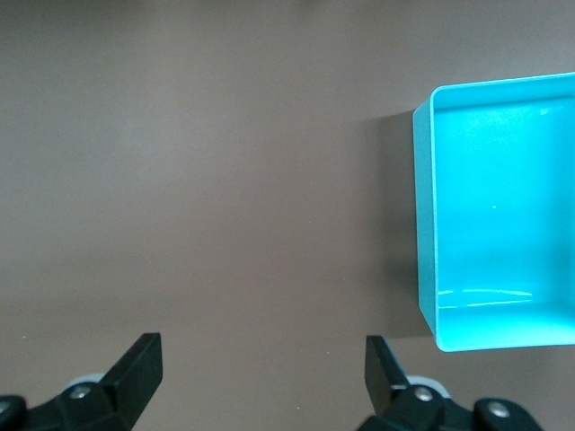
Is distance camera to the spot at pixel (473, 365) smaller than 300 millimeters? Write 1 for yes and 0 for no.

0

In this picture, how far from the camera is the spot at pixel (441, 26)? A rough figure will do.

I'd say 47 centimeters.

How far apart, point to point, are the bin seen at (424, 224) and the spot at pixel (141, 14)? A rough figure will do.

approx 49 centimeters

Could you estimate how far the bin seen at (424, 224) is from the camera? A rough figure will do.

About 47 centimeters from the camera.

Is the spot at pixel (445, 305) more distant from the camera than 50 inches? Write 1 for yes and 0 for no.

0

